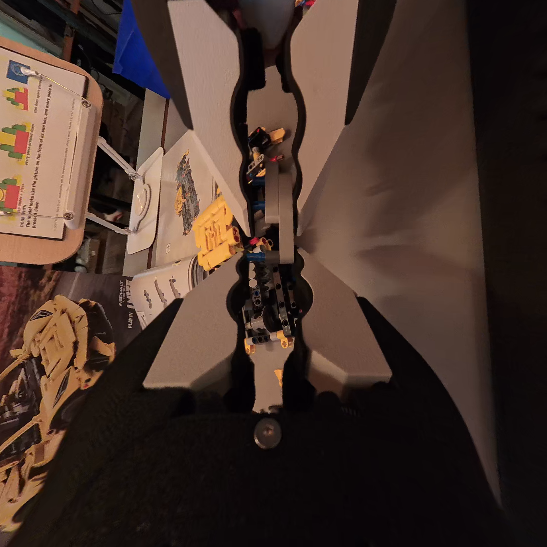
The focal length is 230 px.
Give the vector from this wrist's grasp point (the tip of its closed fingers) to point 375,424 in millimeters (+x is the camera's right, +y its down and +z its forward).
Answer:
(23, 48, -101)

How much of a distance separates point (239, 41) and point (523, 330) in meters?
0.177

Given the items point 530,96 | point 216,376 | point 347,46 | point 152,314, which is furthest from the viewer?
point 152,314

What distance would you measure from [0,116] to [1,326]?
1.011ft

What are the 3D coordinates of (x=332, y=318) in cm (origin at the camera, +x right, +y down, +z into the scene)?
(2.2, 1.6, 8.5)

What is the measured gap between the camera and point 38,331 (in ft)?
1.138

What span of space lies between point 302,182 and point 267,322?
12.9 cm

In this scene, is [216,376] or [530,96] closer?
[216,376]

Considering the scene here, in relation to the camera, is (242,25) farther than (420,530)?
Yes

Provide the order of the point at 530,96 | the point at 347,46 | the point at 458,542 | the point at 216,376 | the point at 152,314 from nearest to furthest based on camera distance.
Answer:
1. the point at 458,542
2. the point at 216,376
3. the point at 347,46
4. the point at 530,96
5. the point at 152,314

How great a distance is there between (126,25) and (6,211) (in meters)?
0.434

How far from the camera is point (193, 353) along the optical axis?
0.234ft

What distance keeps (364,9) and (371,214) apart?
0.388ft

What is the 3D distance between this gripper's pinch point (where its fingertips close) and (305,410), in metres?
0.140

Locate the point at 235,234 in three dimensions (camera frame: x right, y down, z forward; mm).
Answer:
(-31, -32, 190)

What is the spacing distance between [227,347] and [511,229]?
0.149 meters

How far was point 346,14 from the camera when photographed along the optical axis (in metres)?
0.084

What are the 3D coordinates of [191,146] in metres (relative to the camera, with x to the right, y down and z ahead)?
(-0.146, -0.225, 0.405)

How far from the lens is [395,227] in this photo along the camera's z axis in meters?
0.168

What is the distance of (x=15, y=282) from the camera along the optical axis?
0.343 meters

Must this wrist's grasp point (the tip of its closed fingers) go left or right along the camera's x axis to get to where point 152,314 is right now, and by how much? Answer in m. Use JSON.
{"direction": "left", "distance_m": 0.196}

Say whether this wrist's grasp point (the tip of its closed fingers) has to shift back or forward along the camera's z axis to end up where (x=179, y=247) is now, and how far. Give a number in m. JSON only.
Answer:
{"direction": "forward", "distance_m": 0.224}

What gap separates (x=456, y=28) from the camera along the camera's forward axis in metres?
0.157

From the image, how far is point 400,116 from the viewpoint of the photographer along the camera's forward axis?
17.5cm

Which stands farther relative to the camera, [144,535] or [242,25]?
[242,25]

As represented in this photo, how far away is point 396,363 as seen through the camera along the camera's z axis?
6.9 cm

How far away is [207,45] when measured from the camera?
0.295 feet
